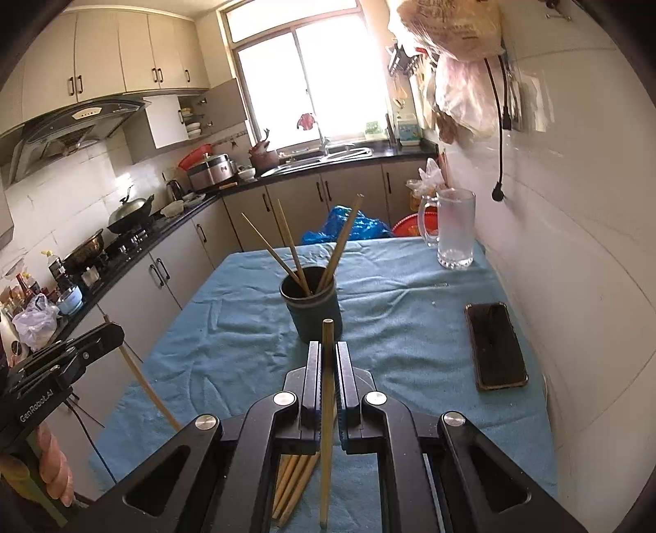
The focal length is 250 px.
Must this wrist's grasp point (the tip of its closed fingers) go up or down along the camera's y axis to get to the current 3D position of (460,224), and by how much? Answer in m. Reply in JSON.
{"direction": "up", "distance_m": 0.150}

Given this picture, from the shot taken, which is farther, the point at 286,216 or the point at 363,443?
the point at 286,216

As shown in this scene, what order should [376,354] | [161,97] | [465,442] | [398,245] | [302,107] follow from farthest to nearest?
1. [302,107]
2. [161,97]
3. [398,245]
4. [376,354]
5. [465,442]

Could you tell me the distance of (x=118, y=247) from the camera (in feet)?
3.441

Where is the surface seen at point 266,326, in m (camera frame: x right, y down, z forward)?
(-0.106, 0.081, 0.457)

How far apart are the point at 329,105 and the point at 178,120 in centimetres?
118.7

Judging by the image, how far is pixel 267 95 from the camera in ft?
5.464

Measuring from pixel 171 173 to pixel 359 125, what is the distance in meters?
1.599

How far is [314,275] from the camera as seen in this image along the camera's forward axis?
1.290 ft

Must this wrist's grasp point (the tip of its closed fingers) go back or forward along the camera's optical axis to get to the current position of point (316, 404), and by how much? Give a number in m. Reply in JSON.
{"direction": "back", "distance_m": 0.055}

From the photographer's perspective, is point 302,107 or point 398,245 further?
point 302,107

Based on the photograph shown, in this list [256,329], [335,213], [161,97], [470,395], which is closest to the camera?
[470,395]

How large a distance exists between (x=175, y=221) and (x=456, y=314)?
1.427m

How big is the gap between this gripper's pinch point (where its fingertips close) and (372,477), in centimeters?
20.3

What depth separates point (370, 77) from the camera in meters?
1.445

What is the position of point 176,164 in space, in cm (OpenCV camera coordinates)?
(-127.1, -102.4, 172.4)

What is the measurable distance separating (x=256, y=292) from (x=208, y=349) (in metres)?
0.173

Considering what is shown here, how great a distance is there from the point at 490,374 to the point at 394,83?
190.6 centimetres

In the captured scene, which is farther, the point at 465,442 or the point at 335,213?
the point at 335,213

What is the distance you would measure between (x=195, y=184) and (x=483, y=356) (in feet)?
6.216

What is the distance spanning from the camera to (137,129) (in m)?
1.135

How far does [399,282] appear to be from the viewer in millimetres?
479

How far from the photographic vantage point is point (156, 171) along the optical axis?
1543mm

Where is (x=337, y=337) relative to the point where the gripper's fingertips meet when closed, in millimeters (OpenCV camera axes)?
(22, 51, 270)

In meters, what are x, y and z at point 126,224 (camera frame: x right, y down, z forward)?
(-1.127, -0.339, 1.082)

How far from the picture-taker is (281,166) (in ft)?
5.732

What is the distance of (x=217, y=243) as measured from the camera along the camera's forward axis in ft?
5.184
